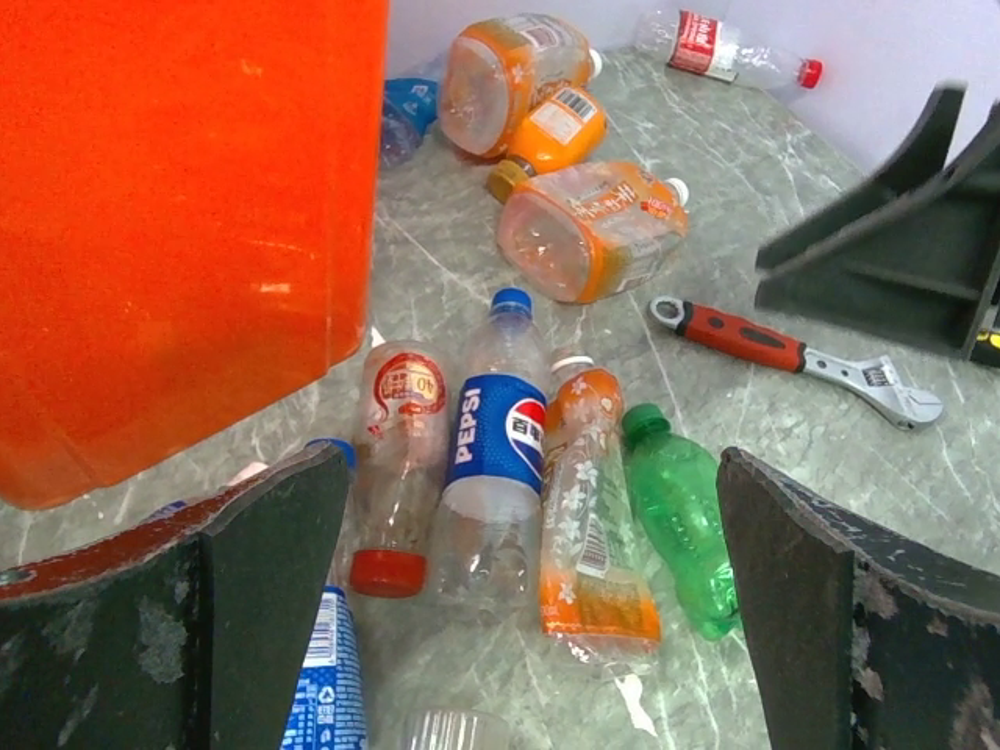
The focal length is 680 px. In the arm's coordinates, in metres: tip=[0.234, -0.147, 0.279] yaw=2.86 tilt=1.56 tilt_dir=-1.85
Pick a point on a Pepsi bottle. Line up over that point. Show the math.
Pepsi bottle: at (488, 516)
Where the gripper would land: (438, 721)
Gap right in the picture ≈ 0.012 m
Gap up in the picture ≈ 0.092 m
Picture right, in the arm's axes = (cos(yaw), sin(yaw)) = (cos(2.86), sin(2.86)) = (-0.961, 0.278)
Picture up, in the arm's axes = (-sin(yaw), cos(yaw)) = (-0.278, -0.961)
Move = gap right × picture right + gap up × picture up = 0.012 × (-0.961, 0.278) + 0.092 × (-0.278, -0.961) = (-0.037, -0.085) m
Goal = tip + move = (0.234, -0.147) + (-0.037, -0.085) = (0.197, -0.232) m
Length of the move = √((-0.037)² + (-0.085)²) = 0.093 m
Lined up before the move (within 0.02 m)? 0.093 ≥ 0.02, so no
